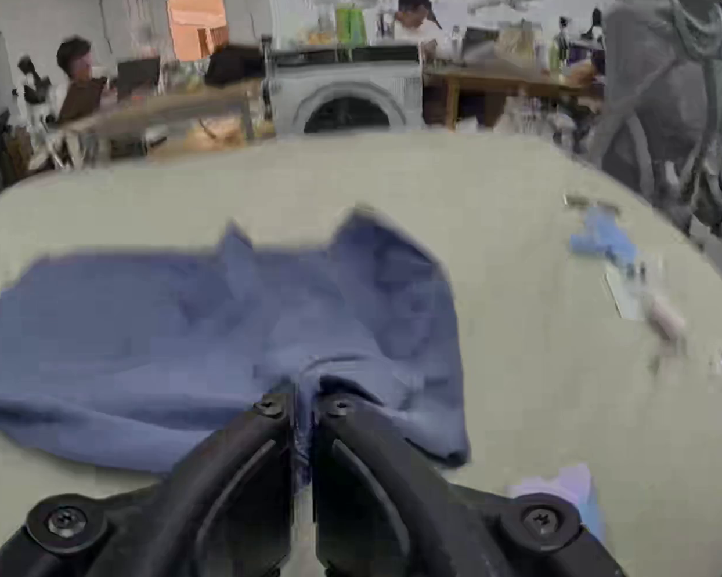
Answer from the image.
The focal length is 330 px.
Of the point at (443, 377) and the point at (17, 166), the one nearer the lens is the point at (443, 377).
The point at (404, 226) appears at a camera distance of 46.5 cm.
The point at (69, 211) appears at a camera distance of 54.1 cm.
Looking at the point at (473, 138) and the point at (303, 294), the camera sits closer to the point at (303, 294).
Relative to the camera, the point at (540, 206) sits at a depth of 51.4 cm.
